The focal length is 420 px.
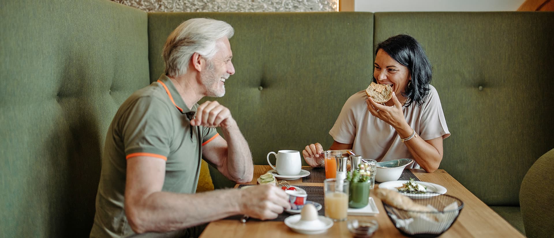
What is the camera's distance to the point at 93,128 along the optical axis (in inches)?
65.7

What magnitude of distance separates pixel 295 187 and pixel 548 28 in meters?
1.73

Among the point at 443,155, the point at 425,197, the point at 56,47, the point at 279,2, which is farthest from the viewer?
the point at 279,2

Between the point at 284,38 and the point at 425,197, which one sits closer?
the point at 425,197

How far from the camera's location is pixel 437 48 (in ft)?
7.41

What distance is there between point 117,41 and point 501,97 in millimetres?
1966

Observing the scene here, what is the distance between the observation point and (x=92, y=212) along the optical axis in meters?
1.63

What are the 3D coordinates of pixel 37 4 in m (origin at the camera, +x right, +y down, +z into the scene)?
(-0.80, -0.39, 1.41)

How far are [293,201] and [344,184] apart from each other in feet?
0.53

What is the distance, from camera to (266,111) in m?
2.37

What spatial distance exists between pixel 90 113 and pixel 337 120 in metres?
1.12

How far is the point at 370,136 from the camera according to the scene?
199cm

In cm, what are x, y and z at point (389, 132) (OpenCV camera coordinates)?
(52, 6, 195)

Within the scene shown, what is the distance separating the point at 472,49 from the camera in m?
2.24

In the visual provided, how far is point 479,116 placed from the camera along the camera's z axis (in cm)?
224

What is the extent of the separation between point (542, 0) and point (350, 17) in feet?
3.96

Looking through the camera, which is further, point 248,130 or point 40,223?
point 248,130

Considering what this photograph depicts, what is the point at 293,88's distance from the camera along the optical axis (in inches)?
92.7

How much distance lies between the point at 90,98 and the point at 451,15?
183 centimetres

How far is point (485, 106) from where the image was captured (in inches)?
88.1

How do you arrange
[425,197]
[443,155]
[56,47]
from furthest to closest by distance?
[443,155], [56,47], [425,197]

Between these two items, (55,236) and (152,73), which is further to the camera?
(152,73)

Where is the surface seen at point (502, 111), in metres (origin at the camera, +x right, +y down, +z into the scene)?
(1.19, -0.04, 2.23)
